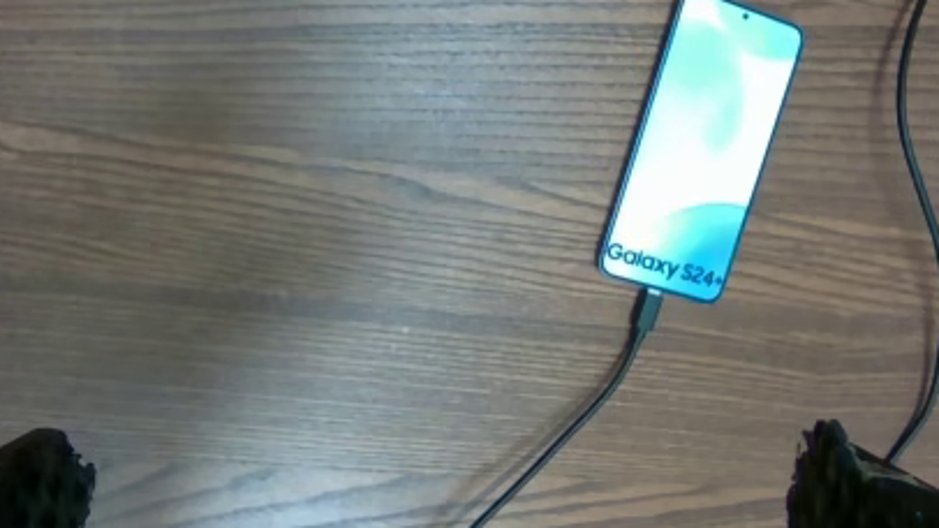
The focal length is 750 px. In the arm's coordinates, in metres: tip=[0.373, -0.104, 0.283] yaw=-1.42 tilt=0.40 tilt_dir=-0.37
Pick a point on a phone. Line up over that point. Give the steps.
Phone: at (732, 47)
Where the gripper would land: (326, 212)
Gap right in the picture ≈ 0.212 m
Gap up in the picture ≈ 0.086 m
Picture right, in the arm's axes = (cos(yaw), sin(yaw)) = (cos(-1.42), sin(-1.42)) = (0.150, -0.989)
Picture up, in the arm's axes = (-sin(yaw), cos(yaw)) = (0.989, 0.150)
Move = gap right * picture right + gap up * picture up = 0.212 * (0.150, -0.989) + 0.086 * (0.989, 0.150) = (0.117, -0.197) m
Target = tip + move = (0.373, -0.104) + (0.117, -0.197) = (0.490, -0.301) m
Distance to move = sqrt(0.117^2 + (-0.197)^2) = 0.229 m
Lined up to begin with (within 0.02 m)? 0.229 >= 0.02, so no
